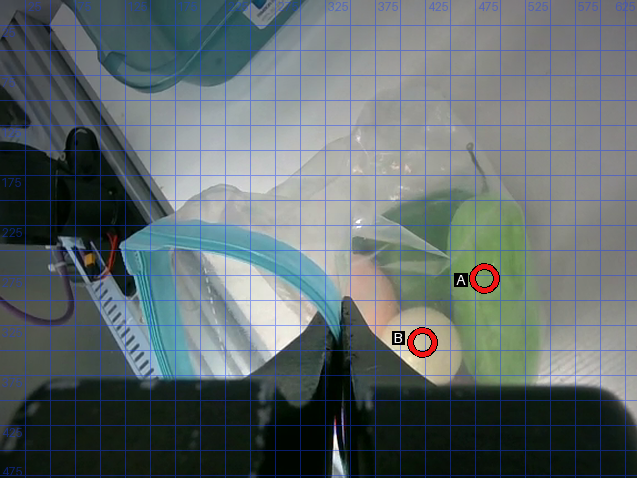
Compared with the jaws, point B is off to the right.
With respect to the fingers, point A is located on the right.
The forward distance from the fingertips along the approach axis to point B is 2.4 inches.
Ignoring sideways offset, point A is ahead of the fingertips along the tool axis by 3.6 inches.
